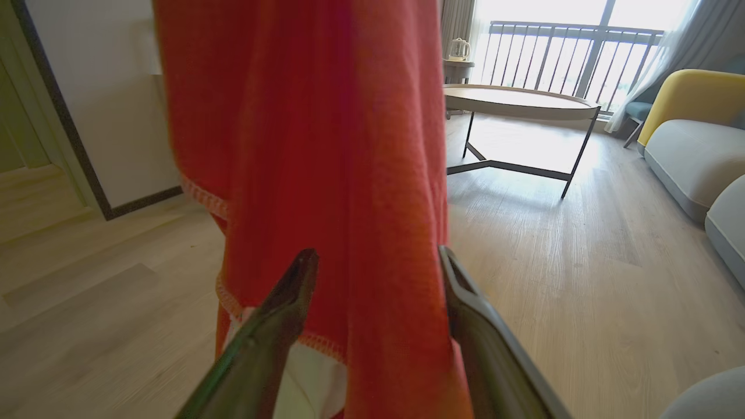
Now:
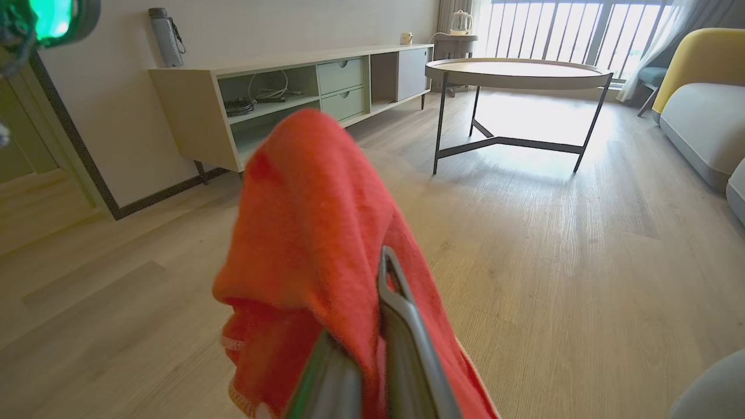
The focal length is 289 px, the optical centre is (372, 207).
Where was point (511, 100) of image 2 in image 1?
[503, 126]
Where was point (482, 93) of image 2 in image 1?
[476, 117]
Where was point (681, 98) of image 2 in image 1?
[664, 132]
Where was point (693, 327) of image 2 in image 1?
[671, 353]
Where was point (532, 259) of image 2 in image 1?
[519, 280]
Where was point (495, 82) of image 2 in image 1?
[489, 109]
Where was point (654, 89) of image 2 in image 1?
[639, 123]
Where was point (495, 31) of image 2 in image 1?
[491, 59]
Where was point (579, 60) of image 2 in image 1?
[570, 92]
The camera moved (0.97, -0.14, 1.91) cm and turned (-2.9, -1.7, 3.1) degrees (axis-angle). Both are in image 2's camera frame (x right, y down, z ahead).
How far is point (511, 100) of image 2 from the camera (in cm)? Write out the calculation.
In image 1: (503, 126)
Lens distortion: small
Corrected for the turn = (503, 126) rotated by (2.9, 1.7, -3.1) degrees = (511, 101)
Shift in y = 101 - 100 = 1 px, too small to triangulate
Depth ~ 271.0 cm
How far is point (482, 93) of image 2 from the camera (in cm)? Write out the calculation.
In image 1: (476, 117)
Lens distortion: small
Corrected for the turn = (476, 117) rotated by (2.9, 1.7, -3.1) degrees = (482, 94)
Shift in y = 94 - 93 = 1 px, too small to triangulate
Depth ~ 302.3 cm
